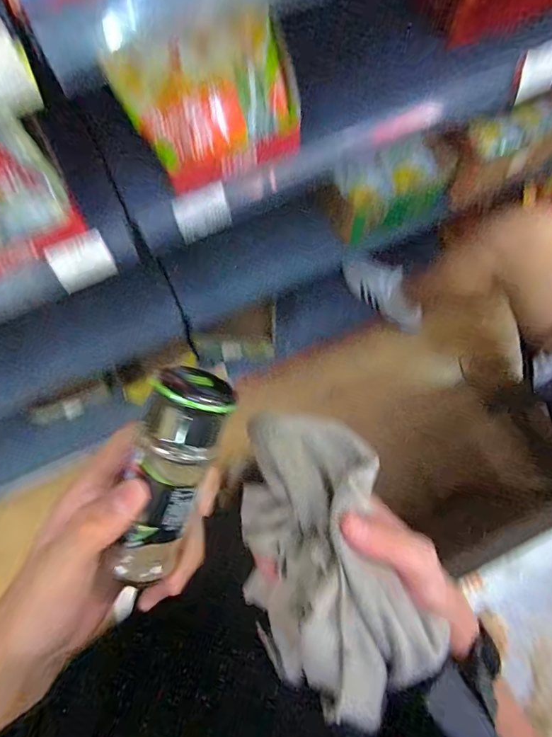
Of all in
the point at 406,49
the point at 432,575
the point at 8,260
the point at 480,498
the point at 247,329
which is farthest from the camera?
the point at 480,498

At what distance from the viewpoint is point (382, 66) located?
0.673 meters

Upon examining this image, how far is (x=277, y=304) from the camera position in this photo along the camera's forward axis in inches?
42.57

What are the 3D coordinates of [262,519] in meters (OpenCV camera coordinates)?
(-0.008, 0.088, 0.249)

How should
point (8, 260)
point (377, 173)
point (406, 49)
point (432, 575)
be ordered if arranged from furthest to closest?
point (377, 173) → point (406, 49) → point (8, 260) → point (432, 575)

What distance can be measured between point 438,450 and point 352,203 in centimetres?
86.1

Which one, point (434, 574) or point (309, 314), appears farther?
point (309, 314)

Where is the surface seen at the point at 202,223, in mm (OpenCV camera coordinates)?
(-97, -189, 563)

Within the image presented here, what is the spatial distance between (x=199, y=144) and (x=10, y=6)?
222mm

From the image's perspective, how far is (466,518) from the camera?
4.091 feet

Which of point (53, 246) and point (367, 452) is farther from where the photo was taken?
point (53, 246)

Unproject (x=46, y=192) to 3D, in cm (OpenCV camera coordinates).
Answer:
(-25.9, -19.8, 48.4)

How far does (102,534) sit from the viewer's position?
0.188 m

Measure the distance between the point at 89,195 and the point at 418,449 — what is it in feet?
3.889

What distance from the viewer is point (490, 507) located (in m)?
1.198

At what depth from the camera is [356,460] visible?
24.1 centimetres

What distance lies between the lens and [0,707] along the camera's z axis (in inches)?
8.66

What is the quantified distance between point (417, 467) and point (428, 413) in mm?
186

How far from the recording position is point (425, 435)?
1357 mm

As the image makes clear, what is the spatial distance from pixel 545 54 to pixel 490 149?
19.7cm

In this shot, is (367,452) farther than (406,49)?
No

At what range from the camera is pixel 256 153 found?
0.530 m
